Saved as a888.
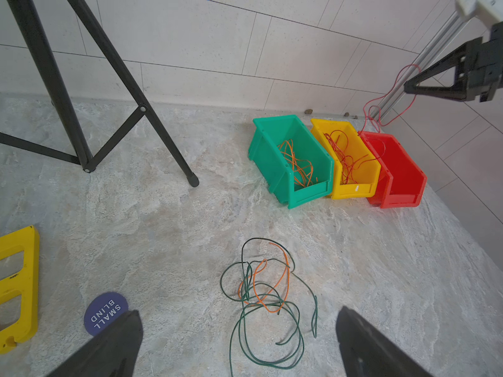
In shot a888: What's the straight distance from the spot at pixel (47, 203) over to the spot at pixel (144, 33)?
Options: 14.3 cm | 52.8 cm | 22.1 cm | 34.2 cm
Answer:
34.2 cm
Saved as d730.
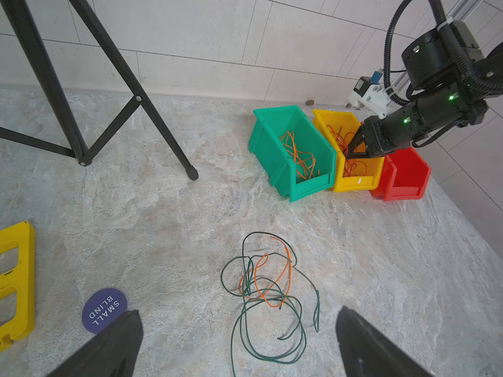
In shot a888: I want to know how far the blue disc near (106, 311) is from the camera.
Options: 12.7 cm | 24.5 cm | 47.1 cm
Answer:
24.5 cm
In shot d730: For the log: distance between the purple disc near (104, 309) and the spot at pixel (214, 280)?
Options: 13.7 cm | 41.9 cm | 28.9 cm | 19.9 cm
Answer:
13.7 cm
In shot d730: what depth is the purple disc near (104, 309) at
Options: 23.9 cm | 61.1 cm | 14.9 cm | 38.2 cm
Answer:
23.9 cm
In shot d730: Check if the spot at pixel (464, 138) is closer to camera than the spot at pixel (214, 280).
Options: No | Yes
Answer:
No
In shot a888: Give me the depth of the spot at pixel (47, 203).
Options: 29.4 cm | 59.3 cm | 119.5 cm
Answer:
29.4 cm
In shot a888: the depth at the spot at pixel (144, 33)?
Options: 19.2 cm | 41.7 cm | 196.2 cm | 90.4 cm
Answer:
41.7 cm
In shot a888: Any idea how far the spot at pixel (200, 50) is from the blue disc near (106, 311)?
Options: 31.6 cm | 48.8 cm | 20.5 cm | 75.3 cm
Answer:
48.8 cm
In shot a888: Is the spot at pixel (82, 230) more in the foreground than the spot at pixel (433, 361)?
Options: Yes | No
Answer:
Yes
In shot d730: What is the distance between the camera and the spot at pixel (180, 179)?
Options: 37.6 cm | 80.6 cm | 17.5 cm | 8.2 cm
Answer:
37.6 cm
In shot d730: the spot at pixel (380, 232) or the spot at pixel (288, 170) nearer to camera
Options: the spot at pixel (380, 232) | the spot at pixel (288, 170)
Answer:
the spot at pixel (288, 170)
